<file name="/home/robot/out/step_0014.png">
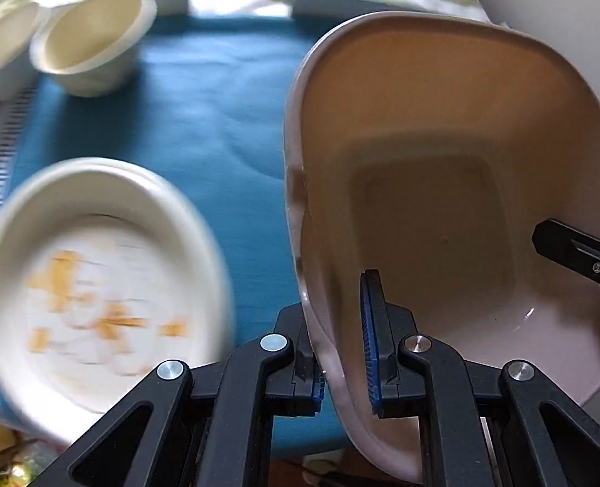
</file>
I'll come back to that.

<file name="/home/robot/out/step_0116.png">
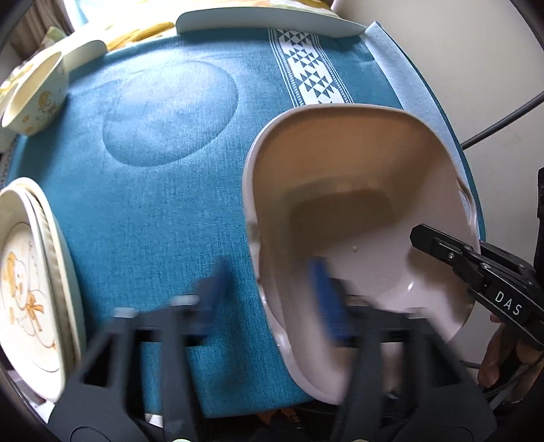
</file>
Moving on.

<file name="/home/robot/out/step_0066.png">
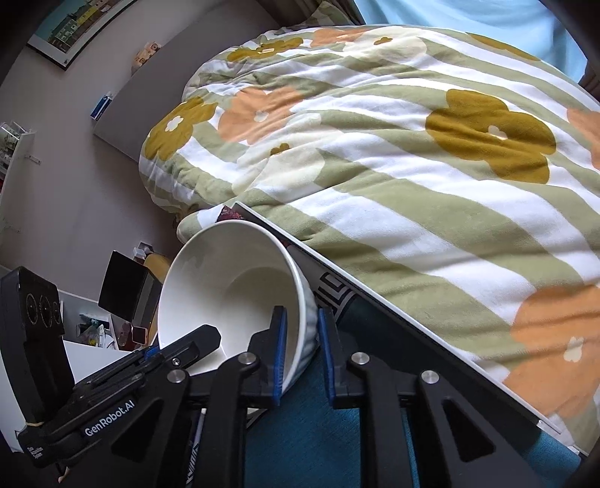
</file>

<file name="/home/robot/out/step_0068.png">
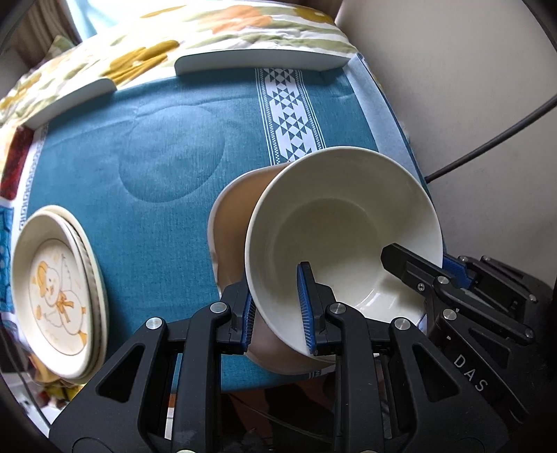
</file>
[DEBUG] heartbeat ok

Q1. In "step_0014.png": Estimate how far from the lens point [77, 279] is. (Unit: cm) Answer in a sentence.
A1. The distance between the lens and point [77, 279] is 19.8 cm.

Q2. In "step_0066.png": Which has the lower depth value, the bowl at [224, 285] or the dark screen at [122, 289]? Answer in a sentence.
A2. Of the bowl at [224, 285] and the dark screen at [122, 289], the one in front from the camera's view is the bowl.

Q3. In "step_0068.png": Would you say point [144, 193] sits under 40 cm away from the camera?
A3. yes

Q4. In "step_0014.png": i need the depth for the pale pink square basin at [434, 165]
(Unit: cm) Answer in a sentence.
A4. The pale pink square basin at [434, 165] is at a depth of 14.3 cm.

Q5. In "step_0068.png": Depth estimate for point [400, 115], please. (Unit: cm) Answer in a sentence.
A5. From where the picture was taken, point [400, 115] is about 64.3 cm away.

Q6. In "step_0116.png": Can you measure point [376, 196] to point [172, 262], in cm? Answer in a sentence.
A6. The segment joining point [376, 196] and point [172, 262] has a length of 15.5 cm.

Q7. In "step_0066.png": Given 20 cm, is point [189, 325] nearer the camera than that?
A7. yes

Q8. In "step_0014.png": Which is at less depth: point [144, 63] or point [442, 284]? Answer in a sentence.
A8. Of point [144, 63] and point [442, 284], the lower depth value goes to point [442, 284].

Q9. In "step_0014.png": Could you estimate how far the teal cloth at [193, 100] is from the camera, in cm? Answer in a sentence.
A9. The distance from the camera to the teal cloth at [193, 100] is 26.8 cm.

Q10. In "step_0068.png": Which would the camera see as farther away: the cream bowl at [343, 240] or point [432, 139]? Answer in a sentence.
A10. For the cream bowl at [343, 240] versus point [432, 139], the deeper object is point [432, 139].

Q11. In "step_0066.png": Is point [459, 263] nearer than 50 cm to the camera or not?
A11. yes

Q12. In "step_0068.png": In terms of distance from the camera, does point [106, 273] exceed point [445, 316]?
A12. yes

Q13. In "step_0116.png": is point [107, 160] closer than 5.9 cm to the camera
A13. no

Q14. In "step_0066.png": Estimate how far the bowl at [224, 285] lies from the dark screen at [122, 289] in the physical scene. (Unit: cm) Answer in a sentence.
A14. A straight line from the dark screen at [122, 289] to the bowl at [224, 285] would be 96.5 cm long.

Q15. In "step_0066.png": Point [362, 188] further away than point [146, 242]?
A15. no

